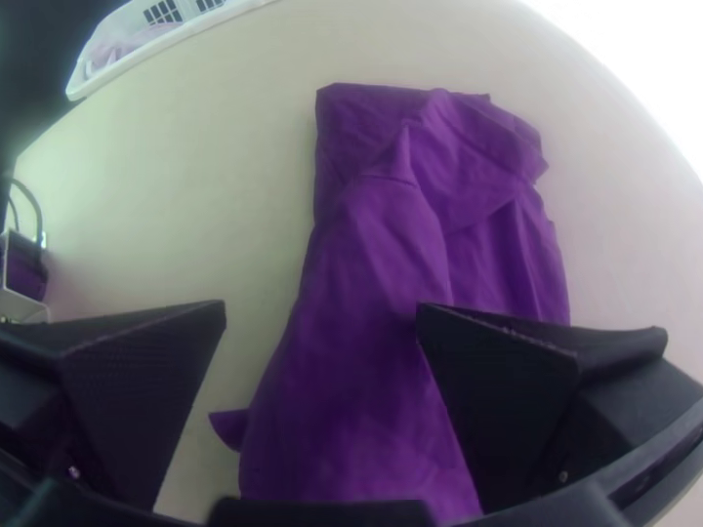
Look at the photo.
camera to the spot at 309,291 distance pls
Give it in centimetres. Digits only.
11.5
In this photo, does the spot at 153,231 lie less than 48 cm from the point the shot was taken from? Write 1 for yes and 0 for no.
1
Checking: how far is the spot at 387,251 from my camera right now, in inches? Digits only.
4.6
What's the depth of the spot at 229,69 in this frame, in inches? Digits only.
11.4
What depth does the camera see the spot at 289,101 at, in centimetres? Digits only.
26.5
